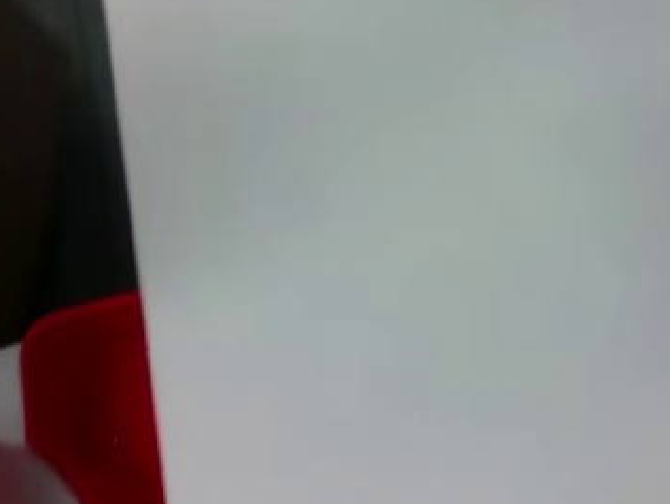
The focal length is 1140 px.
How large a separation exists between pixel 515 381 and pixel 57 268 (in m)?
0.946

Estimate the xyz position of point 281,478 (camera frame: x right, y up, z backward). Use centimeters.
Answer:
(-1.4, -6.0, -30.7)

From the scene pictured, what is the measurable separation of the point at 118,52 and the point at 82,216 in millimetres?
858

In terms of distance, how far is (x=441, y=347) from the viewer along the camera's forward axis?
305 millimetres

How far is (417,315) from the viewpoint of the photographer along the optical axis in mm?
309

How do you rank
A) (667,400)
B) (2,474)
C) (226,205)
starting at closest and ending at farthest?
(667,400) < (226,205) < (2,474)

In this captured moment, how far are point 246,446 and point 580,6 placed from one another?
6.04 inches

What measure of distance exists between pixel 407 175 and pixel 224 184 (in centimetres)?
5.5

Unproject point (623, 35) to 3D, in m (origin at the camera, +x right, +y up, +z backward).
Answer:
(0.081, 0.061, -0.316)

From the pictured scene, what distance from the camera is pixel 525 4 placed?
1.069ft

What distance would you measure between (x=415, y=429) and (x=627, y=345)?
0.193 feet

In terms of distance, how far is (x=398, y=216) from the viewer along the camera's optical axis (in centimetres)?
31.8

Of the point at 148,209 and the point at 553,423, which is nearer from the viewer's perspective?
the point at 553,423

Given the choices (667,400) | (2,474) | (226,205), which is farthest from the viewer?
(2,474)

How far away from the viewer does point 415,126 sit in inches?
12.78

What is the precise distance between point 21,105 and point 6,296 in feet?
0.621

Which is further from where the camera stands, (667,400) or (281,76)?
(281,76)

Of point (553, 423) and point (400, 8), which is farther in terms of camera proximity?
point (400, 8)

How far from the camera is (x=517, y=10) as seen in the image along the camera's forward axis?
12.83 inches

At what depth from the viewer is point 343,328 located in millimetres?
314

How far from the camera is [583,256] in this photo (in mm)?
302

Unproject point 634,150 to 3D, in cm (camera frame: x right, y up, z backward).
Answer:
(8.1, 2.7, -30.6)

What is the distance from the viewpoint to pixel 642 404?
28.7 centimetres
